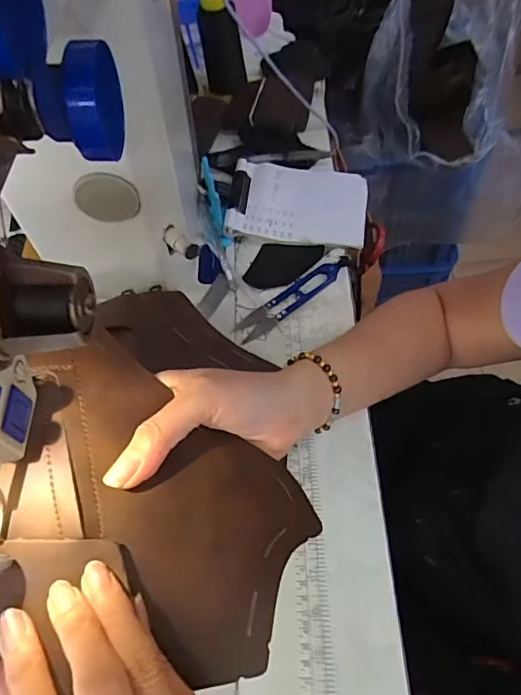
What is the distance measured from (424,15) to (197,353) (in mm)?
553

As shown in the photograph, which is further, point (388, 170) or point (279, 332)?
point (388, 170)

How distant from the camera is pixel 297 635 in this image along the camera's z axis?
335 mm

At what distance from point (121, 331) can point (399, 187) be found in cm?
57.3

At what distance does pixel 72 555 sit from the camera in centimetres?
20.1

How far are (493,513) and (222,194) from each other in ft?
1.265

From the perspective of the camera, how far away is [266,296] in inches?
18.52

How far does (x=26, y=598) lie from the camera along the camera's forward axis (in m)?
0.191

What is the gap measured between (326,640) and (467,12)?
80.8 cm

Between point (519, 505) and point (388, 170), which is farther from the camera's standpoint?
point (388, 170)

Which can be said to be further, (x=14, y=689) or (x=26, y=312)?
(x=14, y=689)

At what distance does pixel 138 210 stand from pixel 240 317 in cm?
14.2

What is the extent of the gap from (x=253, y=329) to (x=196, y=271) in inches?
3.33

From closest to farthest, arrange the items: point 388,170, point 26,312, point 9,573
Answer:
point 26,312 < point 9,573 < point 388,170

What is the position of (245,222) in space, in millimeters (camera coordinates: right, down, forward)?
(-16, -130, 496)

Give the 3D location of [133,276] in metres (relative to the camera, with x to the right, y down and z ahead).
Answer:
(-0.119, -0.066, 0.445)

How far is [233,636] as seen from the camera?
0.682ft

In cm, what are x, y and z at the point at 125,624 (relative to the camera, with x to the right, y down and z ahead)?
(-5.1, 10.5, 18.1)

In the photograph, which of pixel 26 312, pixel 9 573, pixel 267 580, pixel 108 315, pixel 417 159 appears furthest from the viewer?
pixel 417 159

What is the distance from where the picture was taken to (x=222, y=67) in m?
0.673

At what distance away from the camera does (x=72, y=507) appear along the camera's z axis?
8.25 inches

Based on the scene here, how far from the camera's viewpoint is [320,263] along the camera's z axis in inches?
18.66

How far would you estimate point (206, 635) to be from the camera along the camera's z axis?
20.5 cm
